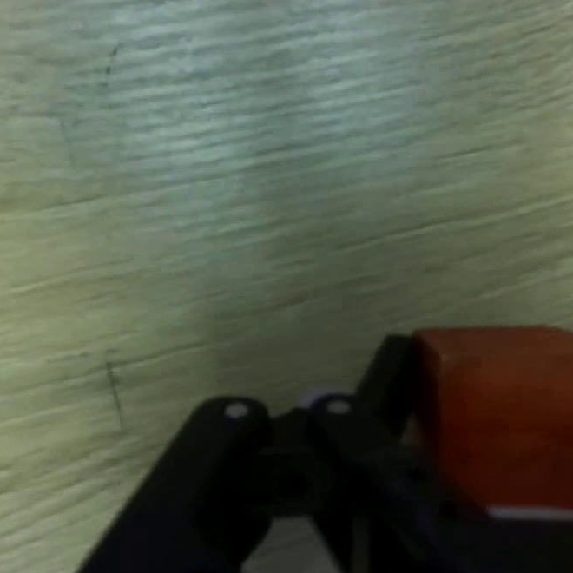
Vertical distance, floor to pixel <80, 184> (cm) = 0.0
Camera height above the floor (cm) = 16.7
